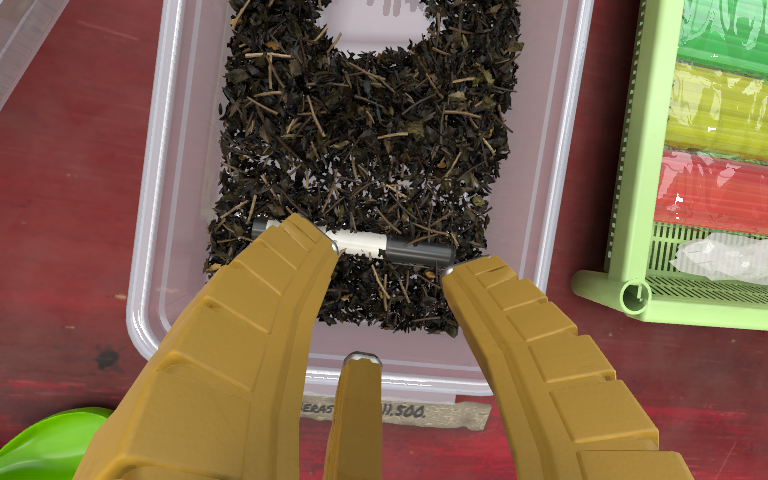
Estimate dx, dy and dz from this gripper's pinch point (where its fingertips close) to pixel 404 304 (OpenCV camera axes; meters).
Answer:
(0.015, 0.018, 0.109)

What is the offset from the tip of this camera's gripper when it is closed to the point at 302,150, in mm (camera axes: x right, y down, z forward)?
(-51, -83, 100)

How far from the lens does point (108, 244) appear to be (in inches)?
9.17

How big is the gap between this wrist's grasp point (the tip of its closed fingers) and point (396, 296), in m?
0.120

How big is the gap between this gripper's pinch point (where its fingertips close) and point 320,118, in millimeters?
140

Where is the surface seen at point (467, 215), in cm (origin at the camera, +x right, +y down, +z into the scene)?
(5.9, -1.7, 25.6)

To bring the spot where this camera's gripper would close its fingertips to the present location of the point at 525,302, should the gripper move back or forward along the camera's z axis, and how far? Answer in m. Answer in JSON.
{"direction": "back", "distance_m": 0.034}

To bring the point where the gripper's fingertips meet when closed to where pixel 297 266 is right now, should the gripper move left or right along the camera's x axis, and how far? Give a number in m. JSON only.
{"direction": "left", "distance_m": 0.021}

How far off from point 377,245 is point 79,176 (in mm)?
193

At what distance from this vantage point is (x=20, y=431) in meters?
0.232

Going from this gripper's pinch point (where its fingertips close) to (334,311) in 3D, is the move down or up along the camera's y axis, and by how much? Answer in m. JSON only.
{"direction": "down", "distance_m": 0.024}

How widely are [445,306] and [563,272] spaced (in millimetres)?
105

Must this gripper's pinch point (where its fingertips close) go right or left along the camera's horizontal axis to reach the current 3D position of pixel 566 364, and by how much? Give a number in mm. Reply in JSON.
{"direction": "right", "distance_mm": 40}

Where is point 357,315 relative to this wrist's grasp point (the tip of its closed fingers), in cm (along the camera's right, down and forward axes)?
(-1.7, 2.7, 11.6)

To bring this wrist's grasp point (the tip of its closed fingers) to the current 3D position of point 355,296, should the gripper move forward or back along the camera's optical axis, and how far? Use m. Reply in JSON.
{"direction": "forward", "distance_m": 0.107}

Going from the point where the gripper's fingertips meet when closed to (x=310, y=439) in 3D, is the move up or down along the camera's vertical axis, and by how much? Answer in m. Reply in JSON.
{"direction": "down", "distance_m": 0.120}

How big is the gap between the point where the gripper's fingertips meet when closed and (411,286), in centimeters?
12.3

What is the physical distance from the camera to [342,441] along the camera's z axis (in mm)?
111

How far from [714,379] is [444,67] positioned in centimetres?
35.1

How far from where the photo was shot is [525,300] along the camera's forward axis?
9.9 cm
